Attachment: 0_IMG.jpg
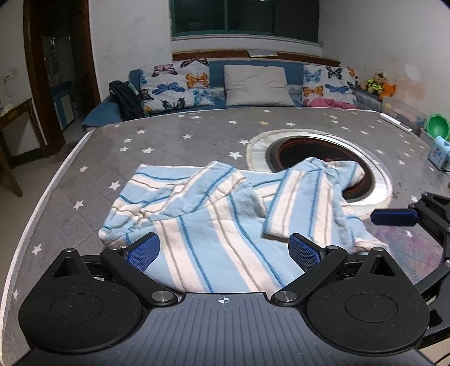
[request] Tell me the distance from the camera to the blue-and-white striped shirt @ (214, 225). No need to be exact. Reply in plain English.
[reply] As far as I can tell, the blue-and-white striped shirt @ (214, 225) is 244 millimeters from the camera.
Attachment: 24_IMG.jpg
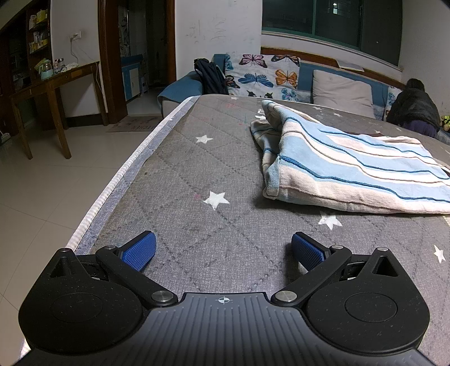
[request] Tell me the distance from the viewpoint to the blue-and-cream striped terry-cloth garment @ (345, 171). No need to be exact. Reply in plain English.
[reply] The blue-and-cream striped terry-cloth garment @ (345, 171) sits 188 millimeters from the camera.
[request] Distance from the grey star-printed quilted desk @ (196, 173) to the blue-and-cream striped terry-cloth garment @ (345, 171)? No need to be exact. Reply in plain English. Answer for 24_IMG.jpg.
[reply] The vector from the blue-and-cream striped terry-cloth garment @ (345, 171) to the grey star-printed quilted desk @ (196, 173) has a length of 156 millimeters.
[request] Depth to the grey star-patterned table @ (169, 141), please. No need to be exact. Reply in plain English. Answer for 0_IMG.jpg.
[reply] The grey star-patterned table @ (169, 141) appears at a camera distance of 449 millimeters.
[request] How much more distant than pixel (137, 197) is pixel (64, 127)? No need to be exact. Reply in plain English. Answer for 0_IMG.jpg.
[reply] Along the viewing axis, pixel (64, 127) lies beyond pixel (137, 197) by 2050 millimeters.
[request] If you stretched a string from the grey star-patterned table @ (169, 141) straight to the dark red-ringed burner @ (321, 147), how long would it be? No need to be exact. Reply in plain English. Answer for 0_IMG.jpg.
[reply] The grey star-patterned table @ (169, 141) and the dark red-ringed burner @ (321, 147) are 340 millimeters apart.
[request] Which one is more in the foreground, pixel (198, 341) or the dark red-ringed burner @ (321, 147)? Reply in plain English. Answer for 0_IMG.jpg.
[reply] In the depth comparison of pixel (198, 341) and the dark red-ringed burner @ (321, 147), the closer one is pixel (198, 341).
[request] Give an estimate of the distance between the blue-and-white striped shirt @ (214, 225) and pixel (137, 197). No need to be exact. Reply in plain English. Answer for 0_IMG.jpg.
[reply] Between the blue-and-white striped shirt @ (214, 225) and pixel (137, 197), the distance is 125 millimeters.
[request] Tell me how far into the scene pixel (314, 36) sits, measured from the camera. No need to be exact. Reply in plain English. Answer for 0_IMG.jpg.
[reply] The distance from the camera to pixel (314, 36) comes out to 2249 millimeters.
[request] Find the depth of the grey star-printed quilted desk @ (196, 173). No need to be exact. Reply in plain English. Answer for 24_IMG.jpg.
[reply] In camera coordinates, the grey star-printed quilted desk @ (196, 173) has a depth of 222 millimeters.
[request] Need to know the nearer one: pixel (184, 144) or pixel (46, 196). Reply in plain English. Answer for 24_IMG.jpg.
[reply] In the depth comparison of pixel (184, 144) and pixel (46, 196), the closer one is pixel (184, 144).
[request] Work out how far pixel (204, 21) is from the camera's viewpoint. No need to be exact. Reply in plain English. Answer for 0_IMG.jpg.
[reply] The distance between the lens and pixel (204, 21) is 1983 millimeters.
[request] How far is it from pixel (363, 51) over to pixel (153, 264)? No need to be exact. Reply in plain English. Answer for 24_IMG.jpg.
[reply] Measured point to point, pixel (363, 51) and pixel (153, 264) are 3048 millimeters apart.
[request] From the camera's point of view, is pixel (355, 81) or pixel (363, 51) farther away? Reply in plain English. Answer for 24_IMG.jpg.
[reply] For pixel (363, 51) versus pixel (355, 81), the deeper object is pixel (363, 51).
